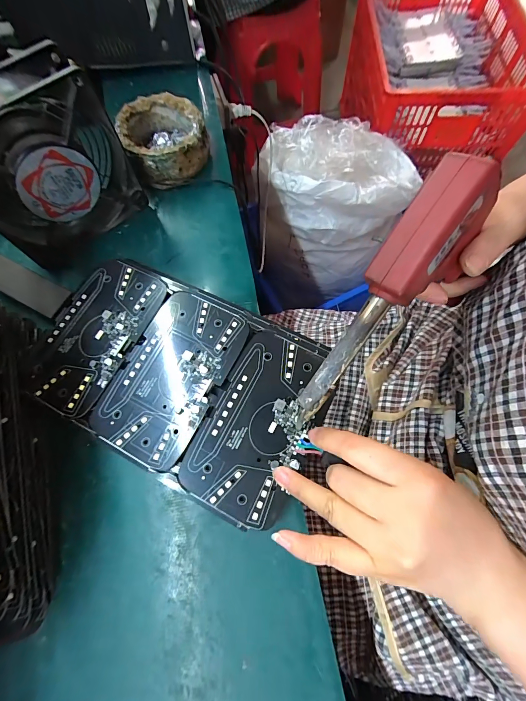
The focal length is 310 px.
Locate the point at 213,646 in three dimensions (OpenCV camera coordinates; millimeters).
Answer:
(-32, 188, 196)

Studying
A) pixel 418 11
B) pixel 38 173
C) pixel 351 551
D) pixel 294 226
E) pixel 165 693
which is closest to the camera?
pixel 351 551

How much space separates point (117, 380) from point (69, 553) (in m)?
0.122

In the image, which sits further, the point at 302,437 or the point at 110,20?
the point at 110,20

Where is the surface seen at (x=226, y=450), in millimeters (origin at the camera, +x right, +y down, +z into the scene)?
(-26, 71, 222)

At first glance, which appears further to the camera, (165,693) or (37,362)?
(37,362)

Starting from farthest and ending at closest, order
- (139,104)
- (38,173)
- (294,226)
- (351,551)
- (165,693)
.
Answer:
1. (294,226)
2. (139,104)
3. (38,173)
4. (165,693)
5. (351,551)

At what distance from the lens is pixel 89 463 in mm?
233

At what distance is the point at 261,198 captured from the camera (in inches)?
28.07

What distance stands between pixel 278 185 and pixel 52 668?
0.712m

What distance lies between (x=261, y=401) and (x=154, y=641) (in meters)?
0.167

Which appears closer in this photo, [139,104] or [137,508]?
[137,508]

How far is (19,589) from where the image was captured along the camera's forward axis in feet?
0.620

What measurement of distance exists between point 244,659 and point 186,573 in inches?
2.38

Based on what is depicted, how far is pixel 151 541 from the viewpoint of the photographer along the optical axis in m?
0.215

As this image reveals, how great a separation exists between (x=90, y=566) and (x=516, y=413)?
277mm

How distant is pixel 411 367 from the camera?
1.072ft

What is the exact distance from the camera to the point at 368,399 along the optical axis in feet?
1.121

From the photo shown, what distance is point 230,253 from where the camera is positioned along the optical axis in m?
0.293

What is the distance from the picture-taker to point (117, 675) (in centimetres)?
19.4

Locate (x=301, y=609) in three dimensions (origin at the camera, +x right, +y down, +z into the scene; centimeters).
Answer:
(2.5, 16.8, 20.1)

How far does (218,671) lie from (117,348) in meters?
0.228

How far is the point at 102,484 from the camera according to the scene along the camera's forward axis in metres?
0.228
